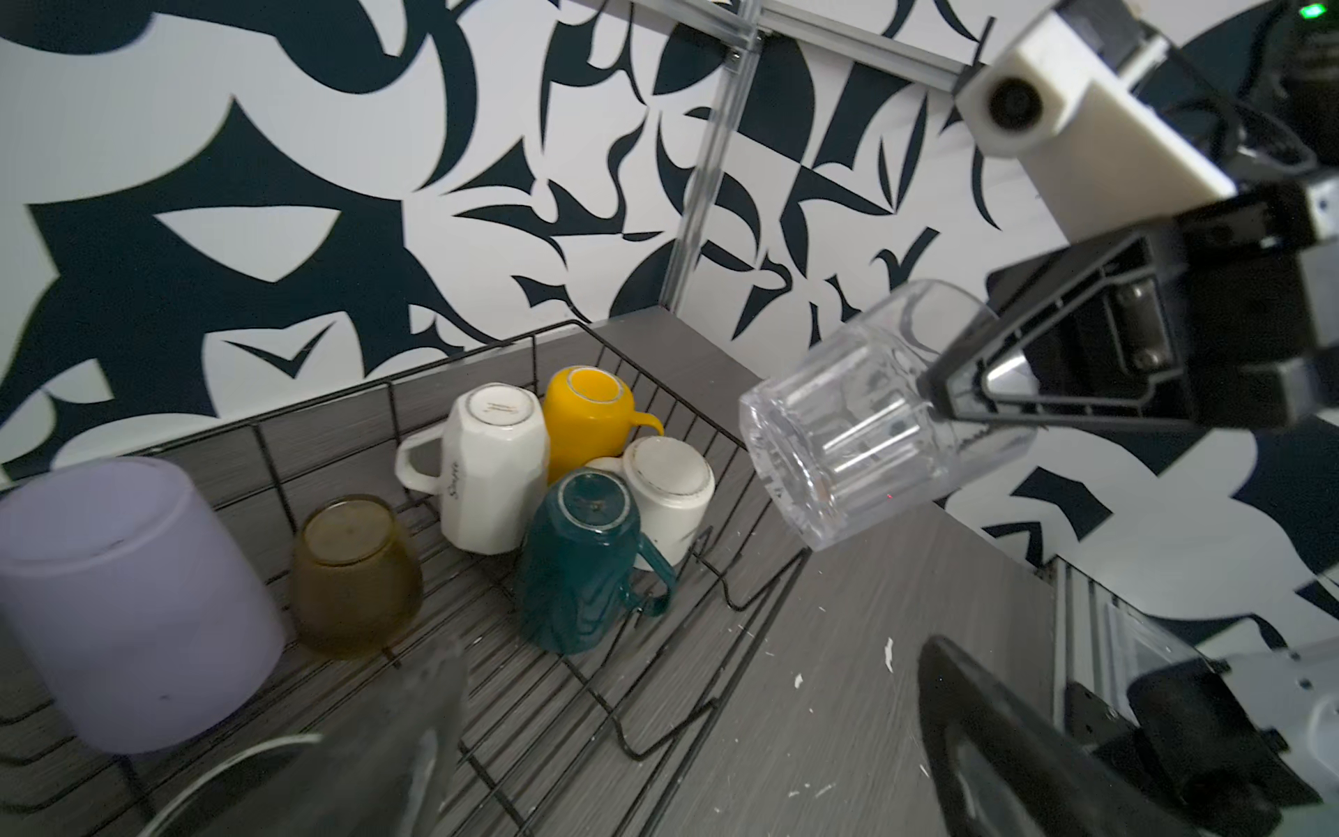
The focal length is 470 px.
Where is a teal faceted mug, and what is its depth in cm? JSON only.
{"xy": [583, 547], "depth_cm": 28.7}
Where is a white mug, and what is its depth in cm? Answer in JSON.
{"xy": [490, 483], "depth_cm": 33.6}
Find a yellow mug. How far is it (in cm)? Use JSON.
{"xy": [593, 413], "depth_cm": 39.9}
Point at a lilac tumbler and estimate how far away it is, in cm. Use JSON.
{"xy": [137, 605], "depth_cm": 20.0}
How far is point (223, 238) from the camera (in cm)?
38.4
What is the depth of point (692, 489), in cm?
38.7
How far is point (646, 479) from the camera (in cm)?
37.8
